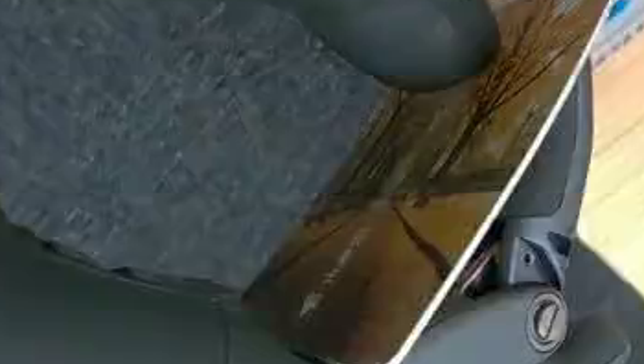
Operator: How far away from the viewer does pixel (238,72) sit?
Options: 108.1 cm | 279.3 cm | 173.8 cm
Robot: 108.1 cm
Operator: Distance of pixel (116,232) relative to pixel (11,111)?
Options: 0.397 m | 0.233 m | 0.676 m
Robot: 0.233 m
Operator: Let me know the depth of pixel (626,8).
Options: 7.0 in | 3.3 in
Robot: 7.0 in
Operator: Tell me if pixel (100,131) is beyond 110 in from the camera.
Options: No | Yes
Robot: No
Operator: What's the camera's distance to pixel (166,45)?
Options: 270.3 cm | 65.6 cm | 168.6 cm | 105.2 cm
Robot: 105.2 cm
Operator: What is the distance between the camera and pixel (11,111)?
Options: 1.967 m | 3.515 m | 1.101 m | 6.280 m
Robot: 1.101 m
